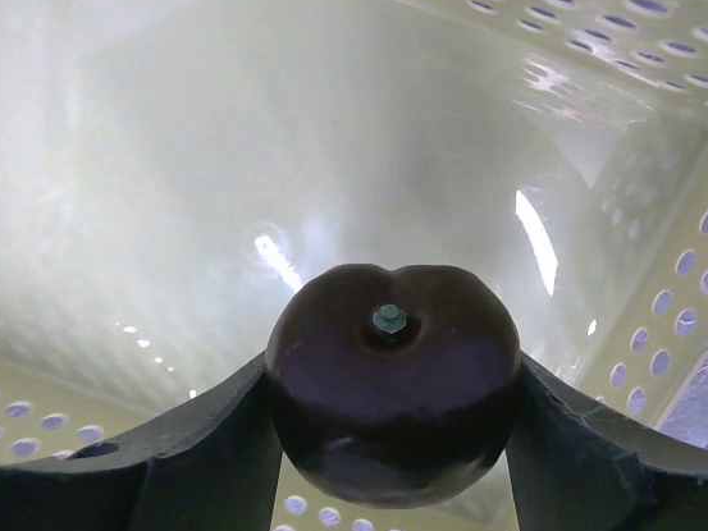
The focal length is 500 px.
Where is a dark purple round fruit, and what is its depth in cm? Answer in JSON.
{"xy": [393, 365], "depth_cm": 10.2}
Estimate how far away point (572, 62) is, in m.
0.156
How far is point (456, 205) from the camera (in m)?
0.178
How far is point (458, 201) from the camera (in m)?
0.177
